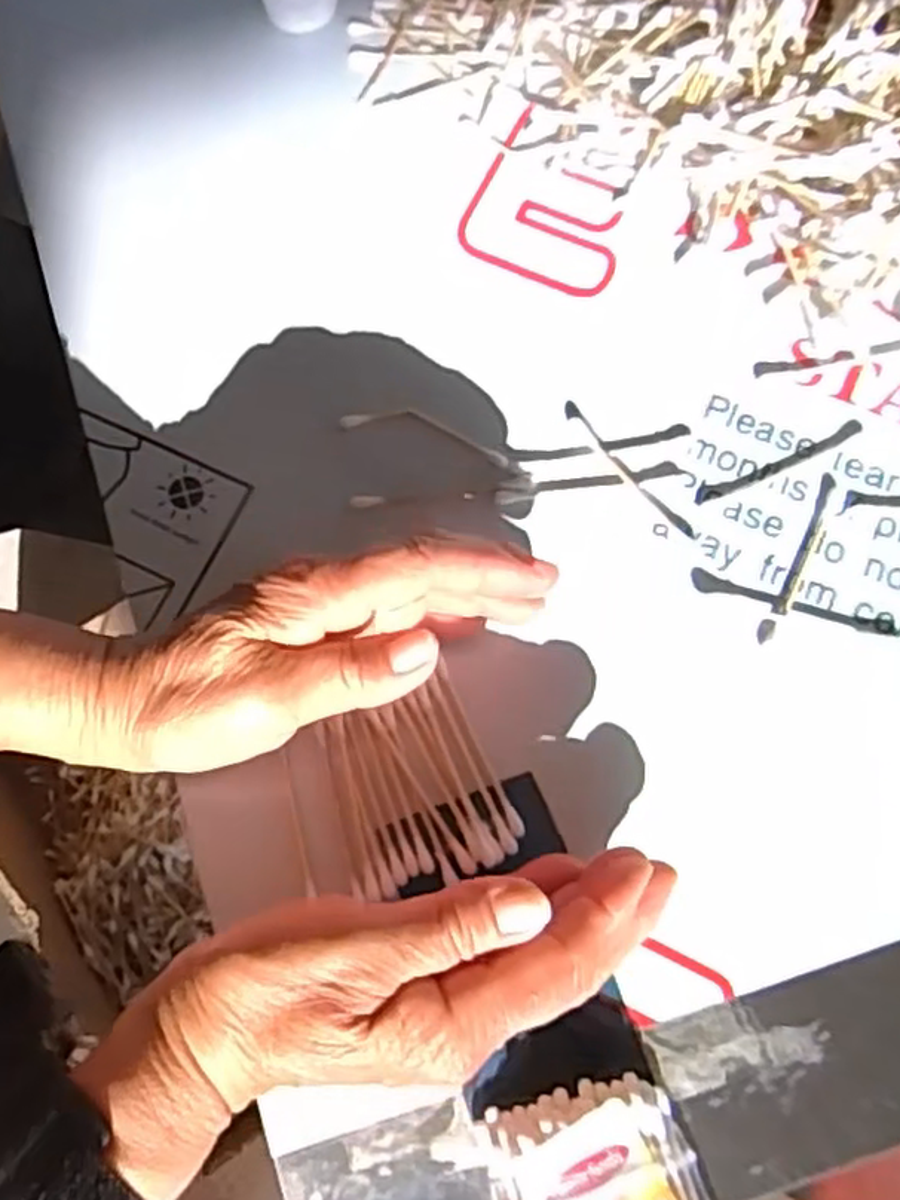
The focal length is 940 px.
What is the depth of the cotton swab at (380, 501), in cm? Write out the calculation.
Opposite edges: (350, 504), (537, 494)
Physical span ≈ 7.4 cm
Span in pixels = √((537 - 350)² + (504 - 494)²) = 187 px
Distance from the camera = focal length × physical span / span in pixels = 940 × 7.4 / 187 = 37.2 cm
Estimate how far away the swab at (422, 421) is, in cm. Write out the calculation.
Opposite edges: (338, 420), (511, 462)
Physical span ≈ 7.2 cm
Span in pixels = √((511 - 338)² + (462 - 420)²) = 178 px
Distance from the camera = focal length × physical span / span in pixels = 940 × 7.2 / 178 = 38.0 cm
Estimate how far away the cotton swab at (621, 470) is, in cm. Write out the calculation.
Opposite edges: (564, 405), (690, 539)
Physical span ≈ 7.2 cm
Span in pixels = √((690 - 564)² + (539 - 405)²) = 184 px
Distance from the camera = focal length × physical span / span in pixels = 940 × 7.2 / 184 = 36.8 cm
